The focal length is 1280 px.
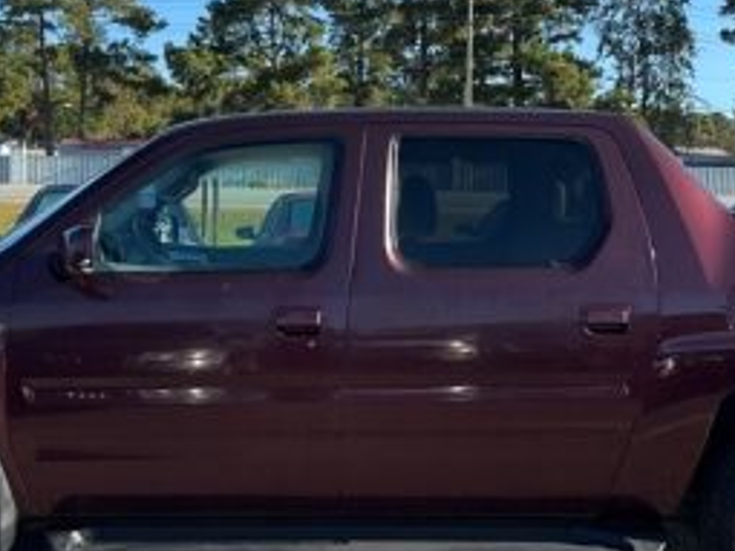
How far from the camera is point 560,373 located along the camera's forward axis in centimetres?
432

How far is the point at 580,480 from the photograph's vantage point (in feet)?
14.5

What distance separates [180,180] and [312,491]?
1167 mm

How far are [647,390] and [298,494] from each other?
1.23m

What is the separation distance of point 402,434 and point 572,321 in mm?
681

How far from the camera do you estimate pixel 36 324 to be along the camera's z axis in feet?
14.0

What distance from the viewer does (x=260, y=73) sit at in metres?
60.0

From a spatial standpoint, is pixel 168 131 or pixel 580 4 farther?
pixel 580 4

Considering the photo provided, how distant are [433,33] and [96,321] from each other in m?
56.1

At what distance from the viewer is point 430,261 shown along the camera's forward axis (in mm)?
4373

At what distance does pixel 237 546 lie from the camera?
14.2 feet

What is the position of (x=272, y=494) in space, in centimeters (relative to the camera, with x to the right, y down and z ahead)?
(-32, 74, 441)

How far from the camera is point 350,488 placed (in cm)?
440

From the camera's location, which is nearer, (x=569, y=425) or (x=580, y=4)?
(x=569, y=425)

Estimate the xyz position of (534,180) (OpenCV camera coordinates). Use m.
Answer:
(0.59, -0.34, 4.49)

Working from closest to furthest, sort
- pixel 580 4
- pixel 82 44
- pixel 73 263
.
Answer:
pixel 73 263 < pixel 580 4 < pixel 82 44

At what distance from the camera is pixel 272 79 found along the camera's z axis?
58938 mm

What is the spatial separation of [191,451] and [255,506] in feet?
1.01

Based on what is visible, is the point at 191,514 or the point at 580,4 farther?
the point at 580,4

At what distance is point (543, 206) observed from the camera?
4470 mm

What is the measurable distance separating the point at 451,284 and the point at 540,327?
0.33 m

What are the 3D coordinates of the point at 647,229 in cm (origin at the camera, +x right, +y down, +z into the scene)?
(95, -16, 440)

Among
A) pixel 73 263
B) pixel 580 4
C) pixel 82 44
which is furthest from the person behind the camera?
pixel 82 44
